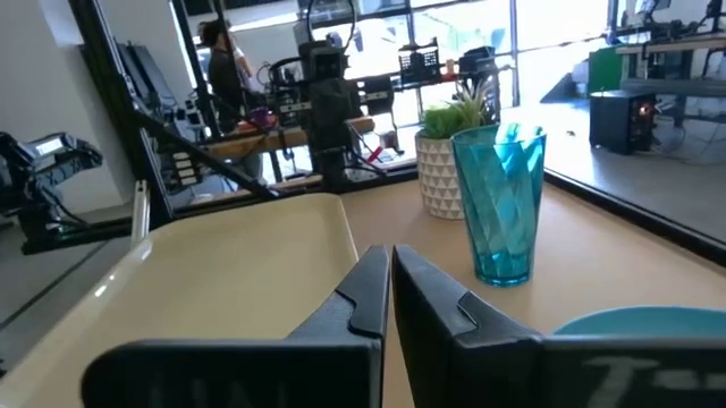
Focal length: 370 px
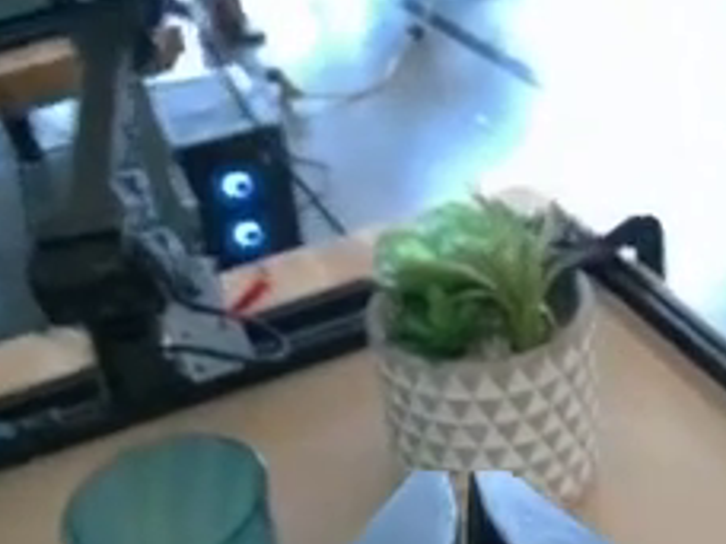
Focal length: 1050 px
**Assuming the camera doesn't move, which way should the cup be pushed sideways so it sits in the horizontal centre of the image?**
Right

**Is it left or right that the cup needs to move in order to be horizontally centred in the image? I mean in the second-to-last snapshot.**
Left

